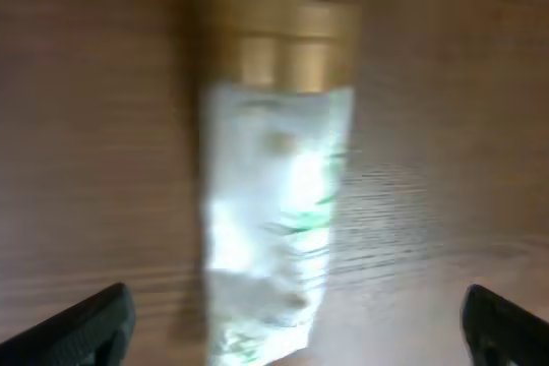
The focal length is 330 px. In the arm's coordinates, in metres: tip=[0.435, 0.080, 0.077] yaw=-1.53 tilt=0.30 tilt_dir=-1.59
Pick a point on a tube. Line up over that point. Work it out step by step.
Tube: at (271, 215)
Going straight down, the gripper lands at: (246, 181)
Offset right in the picture: about 0.013 m
Offset up in the picture: about -0.023 m
Picture right, in the arm's axes = (cos(yaw), sin(yaw)) = (cos(-1.53), sin(-1.53)) = (0.041, -0.999)
Picture up, in the arm's axes = (-sin(yaw), cos(yaw)) = (0.999, 0.041)
Move = offset right * picture right + offset up * picture up = 0.013 * (0.041, -0.999) + (-0.023) * (0.999, 0.041) = (-0.022, -0.014) m
Target = tip + move = (0.435, 0.080) + (-0.022, -0.014) = (0.413, 0.066) m
Length of the move = sqrt((-0.022)^2 + (-0.014)^2) = 0.026 m
Already lined up (within 0.02 m)? 0.026 >= 0.02, so no
